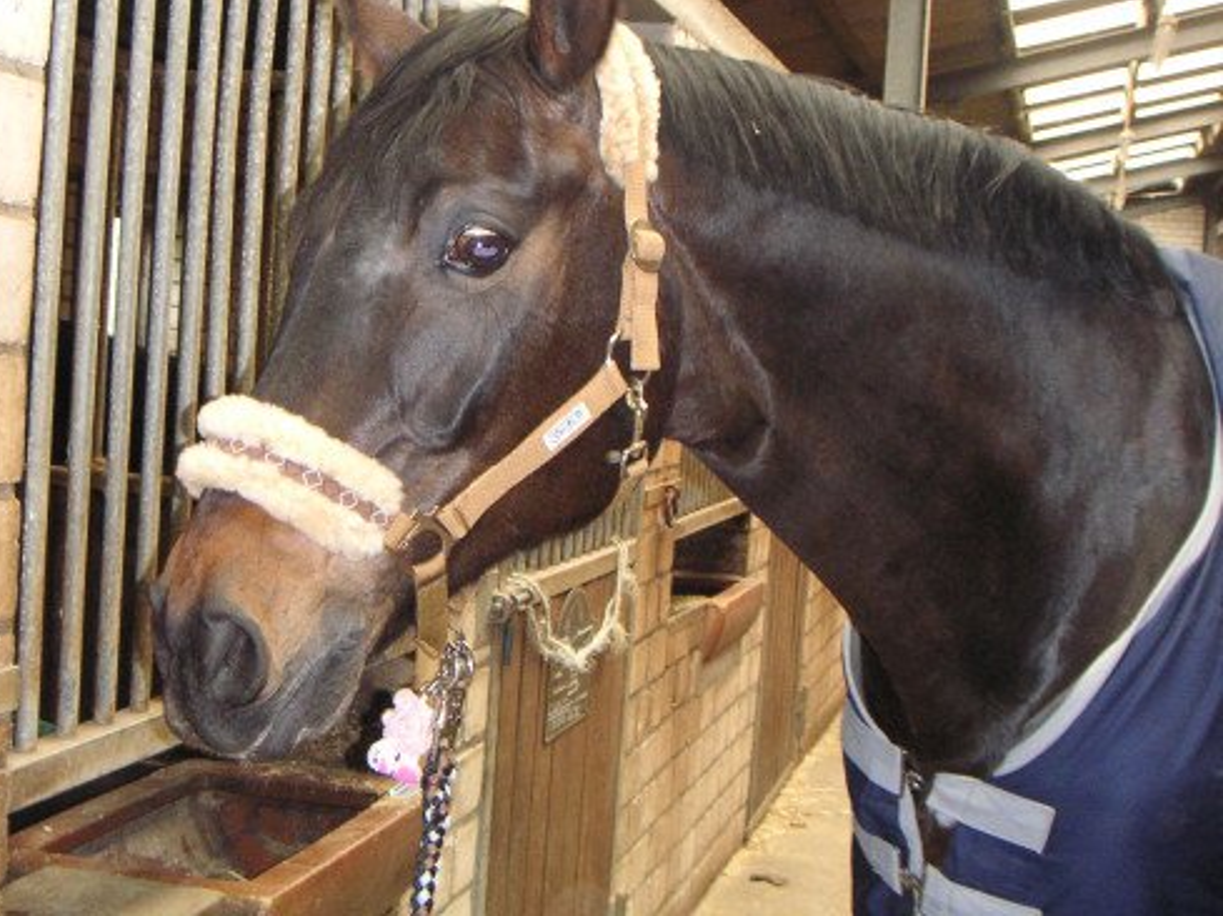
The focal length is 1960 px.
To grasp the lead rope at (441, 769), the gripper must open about 2 centimetres.
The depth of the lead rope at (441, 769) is 146 centimetres.
